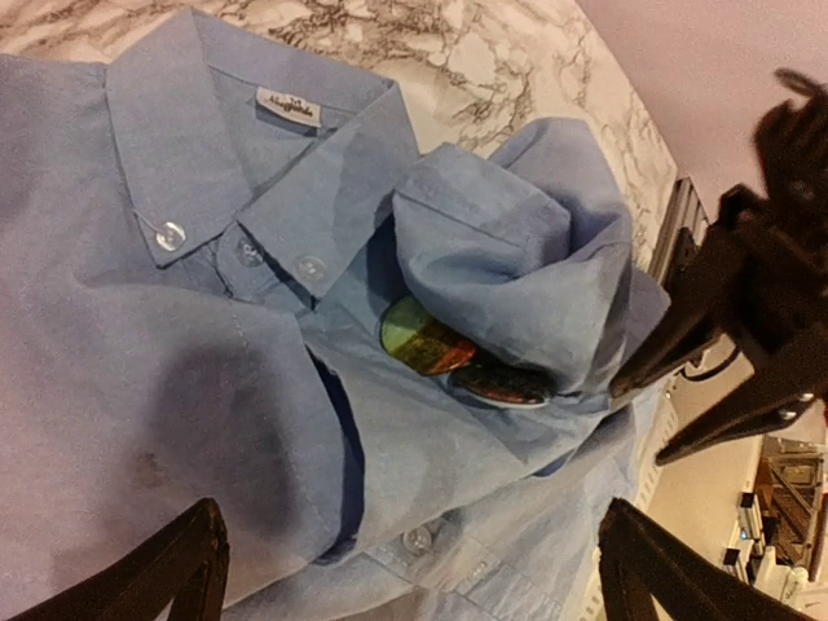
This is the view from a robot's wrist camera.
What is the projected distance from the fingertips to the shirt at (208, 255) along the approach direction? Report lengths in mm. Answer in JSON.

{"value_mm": 95}

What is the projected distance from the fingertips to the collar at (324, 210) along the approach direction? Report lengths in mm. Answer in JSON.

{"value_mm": 117}

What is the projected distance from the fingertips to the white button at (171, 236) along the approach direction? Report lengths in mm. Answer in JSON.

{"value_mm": 86}

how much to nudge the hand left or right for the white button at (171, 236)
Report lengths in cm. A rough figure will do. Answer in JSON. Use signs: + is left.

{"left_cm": 9}

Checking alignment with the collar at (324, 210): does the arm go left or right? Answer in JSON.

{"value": "left"}

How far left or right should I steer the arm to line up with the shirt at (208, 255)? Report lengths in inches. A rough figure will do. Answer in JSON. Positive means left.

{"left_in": 3}

